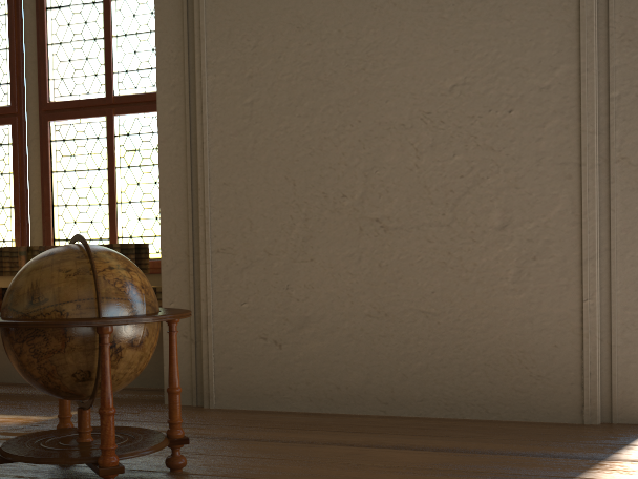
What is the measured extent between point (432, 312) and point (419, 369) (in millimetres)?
460

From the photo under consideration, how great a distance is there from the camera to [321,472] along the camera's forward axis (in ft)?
18.1

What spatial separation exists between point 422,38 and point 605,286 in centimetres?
234

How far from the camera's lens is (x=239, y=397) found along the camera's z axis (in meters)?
7.79

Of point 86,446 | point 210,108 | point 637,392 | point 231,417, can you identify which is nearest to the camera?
point 86,446

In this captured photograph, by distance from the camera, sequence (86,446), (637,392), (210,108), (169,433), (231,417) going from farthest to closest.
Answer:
(210,108), (231,417), (637,392), (169,433), (86,446)

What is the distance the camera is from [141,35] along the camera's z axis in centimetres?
921

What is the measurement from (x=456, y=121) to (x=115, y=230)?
3.72 metres

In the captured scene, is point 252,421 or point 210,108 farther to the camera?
point 210,108

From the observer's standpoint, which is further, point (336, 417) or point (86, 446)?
point (336, 417)

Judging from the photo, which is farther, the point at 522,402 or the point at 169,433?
the point at 522,402

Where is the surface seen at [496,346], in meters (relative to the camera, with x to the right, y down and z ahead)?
(1.35, 0.81, 7.14)

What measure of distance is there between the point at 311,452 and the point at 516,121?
2.94 meters

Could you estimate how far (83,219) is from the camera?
30.8ft

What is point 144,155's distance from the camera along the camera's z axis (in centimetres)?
918

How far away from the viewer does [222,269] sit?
785 centimetres

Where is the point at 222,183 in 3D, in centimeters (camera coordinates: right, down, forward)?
(-81, -47, 785)

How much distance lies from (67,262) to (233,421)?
2.63 m

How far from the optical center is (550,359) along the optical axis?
702 centimetres

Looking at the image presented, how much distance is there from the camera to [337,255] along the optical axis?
754 cm

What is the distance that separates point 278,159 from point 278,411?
209 cm

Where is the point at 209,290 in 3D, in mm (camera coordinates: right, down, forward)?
(-934, 434, 7871)

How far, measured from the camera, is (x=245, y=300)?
25.5ft
